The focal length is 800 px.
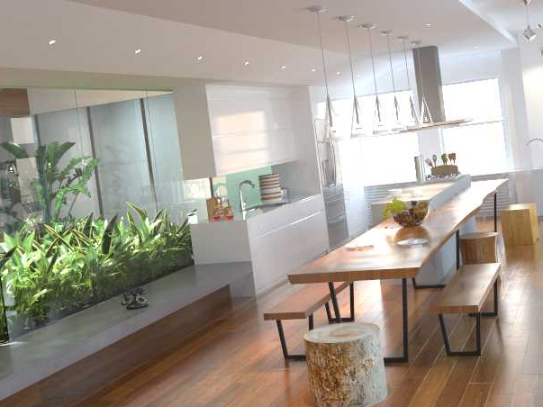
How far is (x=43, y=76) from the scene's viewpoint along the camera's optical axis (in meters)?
5.82

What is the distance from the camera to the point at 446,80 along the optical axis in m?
12.4

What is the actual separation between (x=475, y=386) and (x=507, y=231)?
4997 millimetres

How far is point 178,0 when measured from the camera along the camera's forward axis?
4.87 meters

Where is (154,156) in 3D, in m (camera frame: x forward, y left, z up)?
(8.08, 1.18, 0.48)

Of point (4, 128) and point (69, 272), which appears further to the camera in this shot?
point (69, 272)

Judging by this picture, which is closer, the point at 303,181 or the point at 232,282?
the point at 232,282

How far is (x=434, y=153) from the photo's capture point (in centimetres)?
1263

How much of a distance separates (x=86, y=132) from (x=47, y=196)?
0.82m

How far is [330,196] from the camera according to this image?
10.9m

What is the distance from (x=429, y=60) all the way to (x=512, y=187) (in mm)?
3338

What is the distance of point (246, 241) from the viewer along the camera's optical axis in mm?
8401

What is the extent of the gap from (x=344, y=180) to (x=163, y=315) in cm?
552

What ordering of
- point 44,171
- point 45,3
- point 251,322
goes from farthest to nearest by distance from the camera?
1. point 251,322
2. point 44,171
3. point 45,3

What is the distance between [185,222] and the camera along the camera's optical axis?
8565mm

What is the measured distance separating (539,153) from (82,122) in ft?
23.5

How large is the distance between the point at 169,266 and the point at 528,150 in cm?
640

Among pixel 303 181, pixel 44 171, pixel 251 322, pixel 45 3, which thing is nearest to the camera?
pixel 45 3

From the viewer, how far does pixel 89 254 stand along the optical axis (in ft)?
22.8

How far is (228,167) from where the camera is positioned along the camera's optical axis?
28.6 ft

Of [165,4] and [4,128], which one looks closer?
[165,4]

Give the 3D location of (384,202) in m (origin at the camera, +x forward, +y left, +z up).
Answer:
(8.13, -1.15, 0.02)

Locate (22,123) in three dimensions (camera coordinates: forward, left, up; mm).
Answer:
(6269, 1948, 625)
